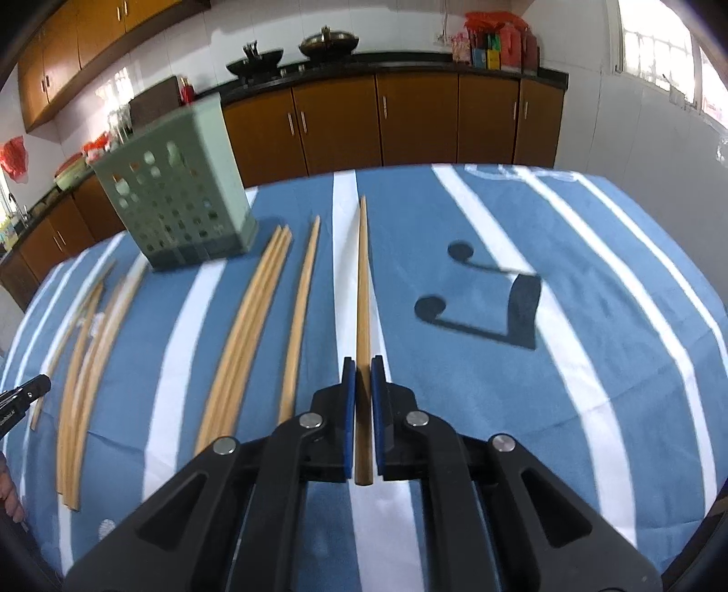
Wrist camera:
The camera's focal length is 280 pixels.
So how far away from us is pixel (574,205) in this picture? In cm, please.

27.2 centimeters

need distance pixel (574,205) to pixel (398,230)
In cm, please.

25.3 centimeters

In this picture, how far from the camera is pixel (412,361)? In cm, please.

15.6 centimeters

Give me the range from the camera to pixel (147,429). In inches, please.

5.1 inches

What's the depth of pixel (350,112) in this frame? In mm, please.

1092 millimeters

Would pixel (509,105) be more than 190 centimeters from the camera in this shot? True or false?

False

